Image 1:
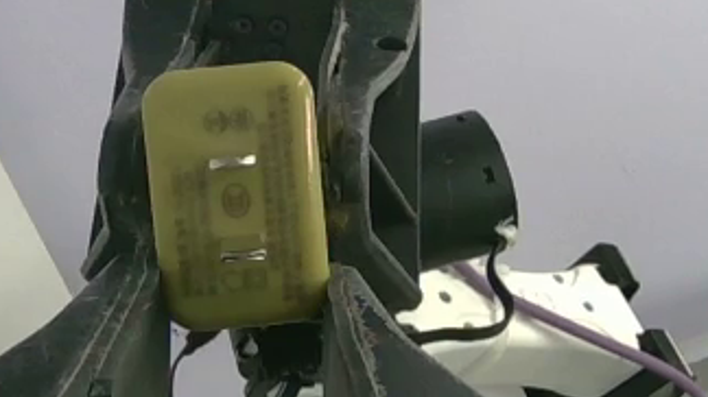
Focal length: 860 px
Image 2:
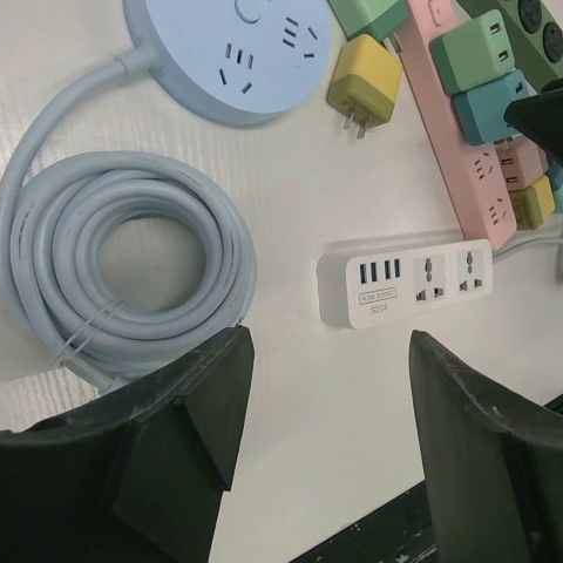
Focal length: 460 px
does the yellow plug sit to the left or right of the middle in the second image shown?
right
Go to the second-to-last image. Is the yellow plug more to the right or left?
left
